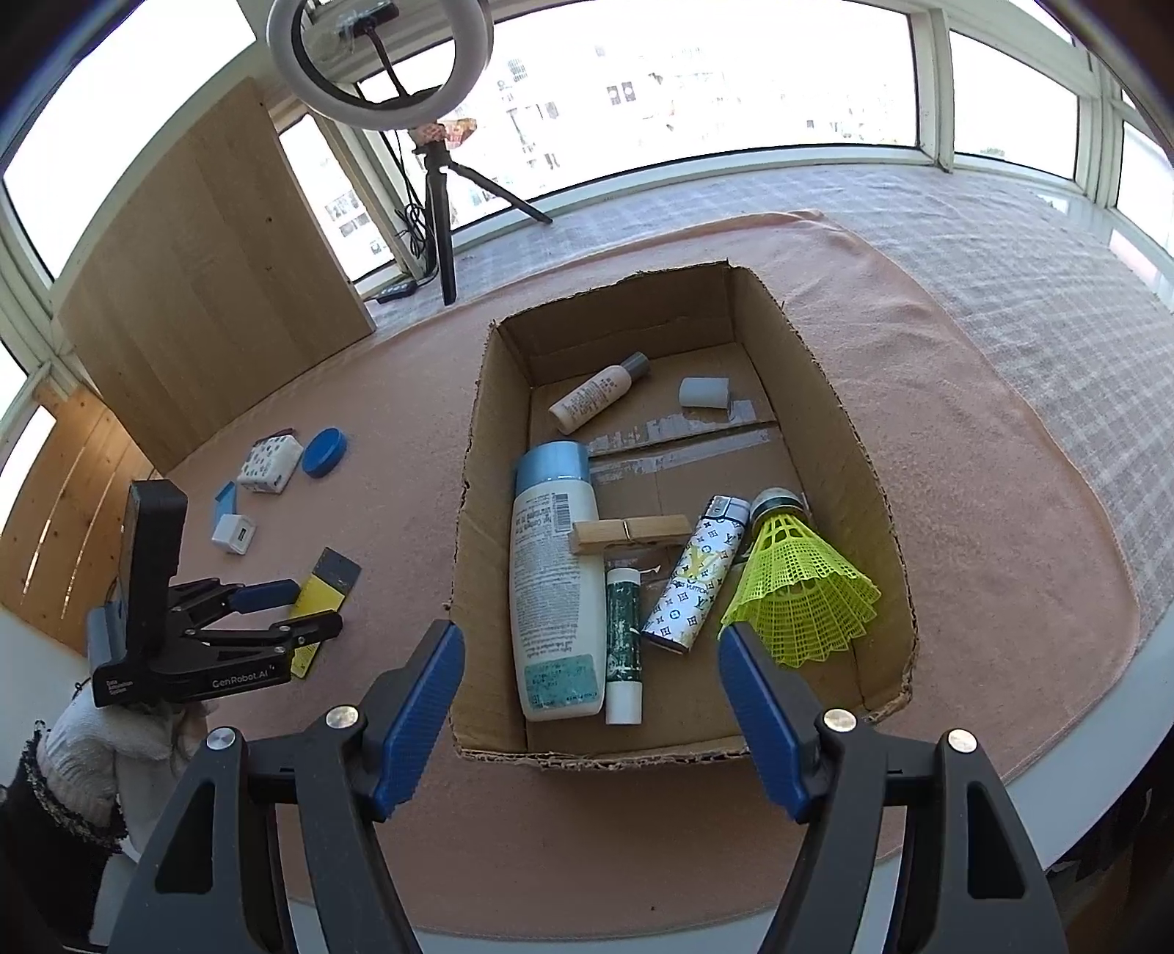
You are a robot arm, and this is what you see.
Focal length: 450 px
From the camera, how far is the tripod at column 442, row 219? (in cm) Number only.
41

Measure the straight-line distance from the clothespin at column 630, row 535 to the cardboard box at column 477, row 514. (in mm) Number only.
72

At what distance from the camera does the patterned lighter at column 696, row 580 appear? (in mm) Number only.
195

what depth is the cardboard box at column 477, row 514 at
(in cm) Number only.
21

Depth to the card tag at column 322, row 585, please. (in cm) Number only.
29

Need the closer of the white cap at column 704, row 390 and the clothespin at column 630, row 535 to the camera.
clothespin

